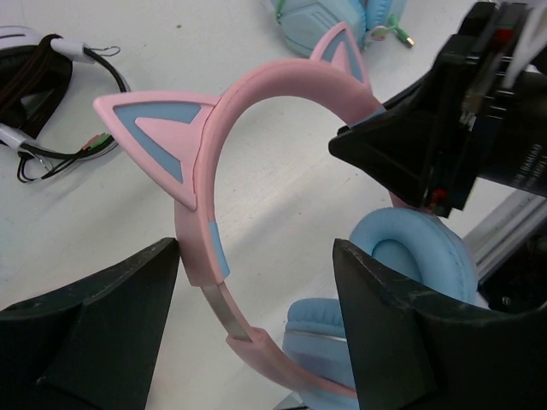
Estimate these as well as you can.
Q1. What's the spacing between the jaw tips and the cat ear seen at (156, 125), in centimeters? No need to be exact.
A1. 6 cm

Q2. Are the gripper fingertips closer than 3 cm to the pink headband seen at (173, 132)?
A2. no

